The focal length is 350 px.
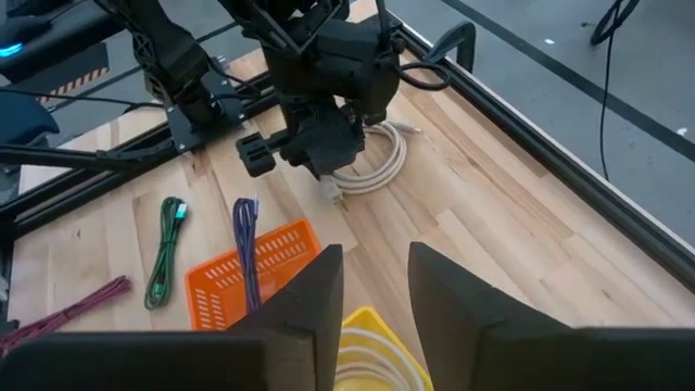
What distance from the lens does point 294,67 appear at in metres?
0.319

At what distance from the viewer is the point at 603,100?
1.503 metres

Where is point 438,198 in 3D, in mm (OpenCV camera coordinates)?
(120, 0, 452)

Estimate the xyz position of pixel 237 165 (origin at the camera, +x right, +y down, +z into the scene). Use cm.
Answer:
(-16.8, -5.1, 55.3)

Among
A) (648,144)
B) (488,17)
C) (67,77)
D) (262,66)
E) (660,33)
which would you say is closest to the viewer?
(262,66)

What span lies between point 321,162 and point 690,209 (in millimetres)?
1460

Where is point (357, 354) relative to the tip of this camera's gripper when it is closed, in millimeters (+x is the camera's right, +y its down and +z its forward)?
(2, 130, 225)

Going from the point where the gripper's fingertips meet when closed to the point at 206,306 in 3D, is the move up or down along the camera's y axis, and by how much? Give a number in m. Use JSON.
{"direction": "down", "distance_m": 0.104}

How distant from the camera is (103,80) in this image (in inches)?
95.45

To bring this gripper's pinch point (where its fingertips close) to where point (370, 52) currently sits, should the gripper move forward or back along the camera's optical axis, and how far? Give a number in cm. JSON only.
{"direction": "forward", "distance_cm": 19.0}

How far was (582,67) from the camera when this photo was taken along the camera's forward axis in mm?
1627

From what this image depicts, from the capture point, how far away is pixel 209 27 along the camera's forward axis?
241.9 cm

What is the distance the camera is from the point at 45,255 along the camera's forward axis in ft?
1.742

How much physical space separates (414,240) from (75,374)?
1.340 ft

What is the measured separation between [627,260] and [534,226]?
0.093 m

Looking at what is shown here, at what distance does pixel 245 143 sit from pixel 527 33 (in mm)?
1938

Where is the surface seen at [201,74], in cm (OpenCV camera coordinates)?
(-21.0, -18.2, 51.4)

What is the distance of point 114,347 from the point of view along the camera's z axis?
0.034 meters

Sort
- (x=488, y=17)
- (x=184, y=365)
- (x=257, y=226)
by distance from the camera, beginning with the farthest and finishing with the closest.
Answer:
(x=488, y=17), (x=257, y=226), (x=184, y=365)

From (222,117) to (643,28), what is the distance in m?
2.089

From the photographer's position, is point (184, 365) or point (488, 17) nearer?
point (184, 365)

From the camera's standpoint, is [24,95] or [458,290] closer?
[458,290]

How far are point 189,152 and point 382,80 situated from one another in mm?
402

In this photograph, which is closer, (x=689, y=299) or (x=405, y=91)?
(x=689, y=299)

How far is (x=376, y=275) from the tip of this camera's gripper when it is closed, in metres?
0.313

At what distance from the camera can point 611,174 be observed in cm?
131.4

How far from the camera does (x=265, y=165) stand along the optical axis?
40.6 cm
